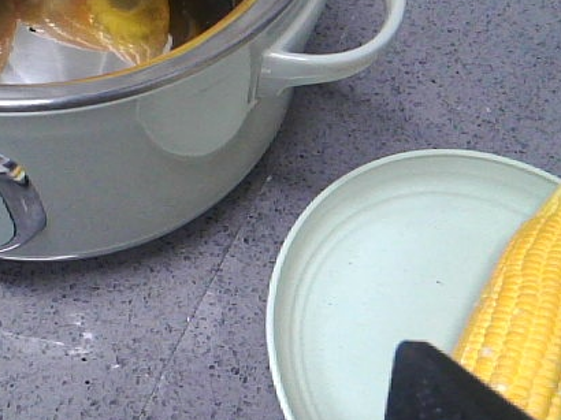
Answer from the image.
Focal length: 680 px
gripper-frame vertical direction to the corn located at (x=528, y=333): down
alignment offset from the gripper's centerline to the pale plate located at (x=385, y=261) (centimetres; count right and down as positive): (10, 7)
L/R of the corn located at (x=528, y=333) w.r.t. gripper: right
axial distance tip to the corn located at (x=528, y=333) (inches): 6
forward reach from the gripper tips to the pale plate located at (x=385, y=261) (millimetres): 204
